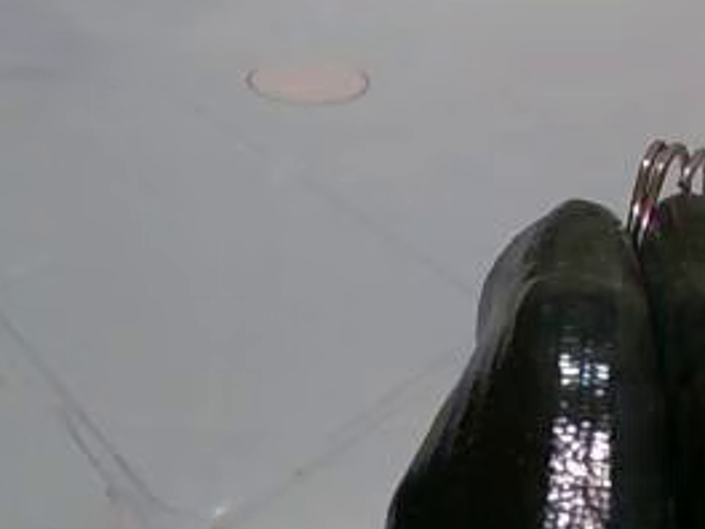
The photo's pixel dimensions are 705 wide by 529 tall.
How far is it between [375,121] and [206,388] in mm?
174

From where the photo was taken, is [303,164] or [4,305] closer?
[4,305]

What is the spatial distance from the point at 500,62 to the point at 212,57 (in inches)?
4.98

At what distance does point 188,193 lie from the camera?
36.4 centimetres

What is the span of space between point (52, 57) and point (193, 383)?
238 mm

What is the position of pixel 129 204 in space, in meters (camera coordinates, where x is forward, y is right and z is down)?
(0.357, -0.068, -0.019)

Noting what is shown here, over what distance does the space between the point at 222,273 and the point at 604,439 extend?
26.2cm

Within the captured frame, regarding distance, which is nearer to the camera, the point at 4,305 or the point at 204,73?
the point at 4,305

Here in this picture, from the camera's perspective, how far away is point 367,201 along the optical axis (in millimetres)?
364

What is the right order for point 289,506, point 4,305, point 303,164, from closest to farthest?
1. point 289,506
2. point 4,305
3. point 303,164

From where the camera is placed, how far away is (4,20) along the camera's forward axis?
20.04 inches

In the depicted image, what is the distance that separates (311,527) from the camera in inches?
9.22

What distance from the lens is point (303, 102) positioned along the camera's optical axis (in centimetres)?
43.7

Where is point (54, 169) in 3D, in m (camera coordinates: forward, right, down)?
(0.377, -0.096, -0.032)

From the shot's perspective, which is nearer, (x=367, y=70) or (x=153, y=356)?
(x=153, y=356)

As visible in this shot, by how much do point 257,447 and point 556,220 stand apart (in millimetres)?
172

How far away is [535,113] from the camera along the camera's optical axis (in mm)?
436

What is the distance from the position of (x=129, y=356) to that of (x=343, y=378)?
0.053 metres

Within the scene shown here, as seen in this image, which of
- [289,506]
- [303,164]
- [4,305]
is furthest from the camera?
[303,164]

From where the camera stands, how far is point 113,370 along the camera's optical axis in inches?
11.04

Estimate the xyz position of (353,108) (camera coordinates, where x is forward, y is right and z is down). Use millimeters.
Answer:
(434, 1, -62)

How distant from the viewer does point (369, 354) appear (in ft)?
0.944

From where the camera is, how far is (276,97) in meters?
0.439
